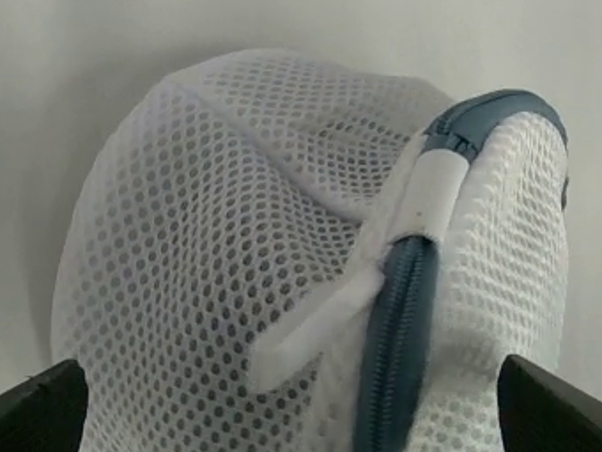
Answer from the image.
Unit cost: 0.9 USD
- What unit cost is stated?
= 0.9 USD
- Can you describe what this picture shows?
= A white mesh bag with a dark blue-grey zipper lies on a plain pale surface, with two black gripper tips at the lower corners of the view.
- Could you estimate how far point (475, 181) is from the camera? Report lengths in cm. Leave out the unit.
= 14.6
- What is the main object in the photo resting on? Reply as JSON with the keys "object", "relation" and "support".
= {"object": "white mesh bag", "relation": "on", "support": "plain pale surface"}
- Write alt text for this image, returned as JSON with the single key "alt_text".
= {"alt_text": "Close-up of a white mesh bag with a dark blue-grey zipper and a white zipper pull, between two black gripper tips"}
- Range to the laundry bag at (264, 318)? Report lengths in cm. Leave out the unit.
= 14.3
